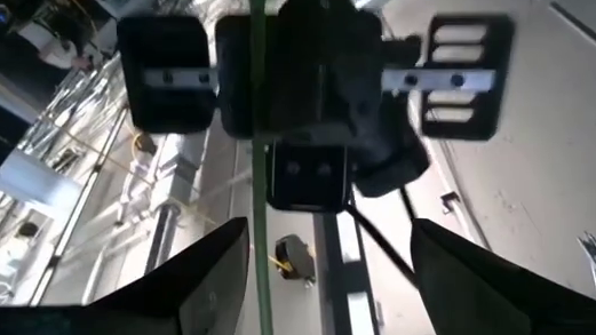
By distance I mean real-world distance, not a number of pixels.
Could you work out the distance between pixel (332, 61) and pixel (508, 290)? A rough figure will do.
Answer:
Roughly 109 millimeters.
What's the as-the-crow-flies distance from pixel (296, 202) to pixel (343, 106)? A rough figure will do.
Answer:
Roughly 67 millimeters.
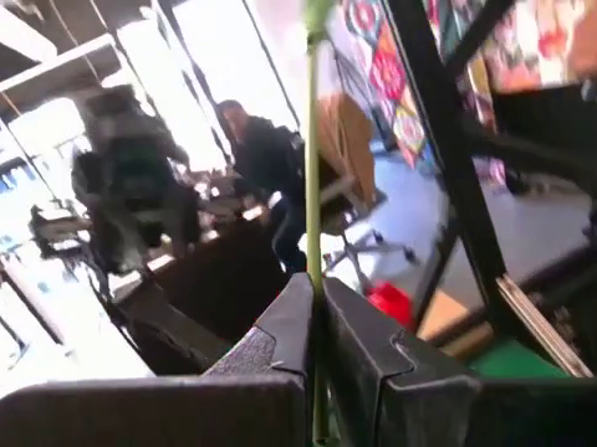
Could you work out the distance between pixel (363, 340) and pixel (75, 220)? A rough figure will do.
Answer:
Roughly 330 millimeters.
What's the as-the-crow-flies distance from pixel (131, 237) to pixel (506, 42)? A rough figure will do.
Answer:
Roughly 2480 millimeters.
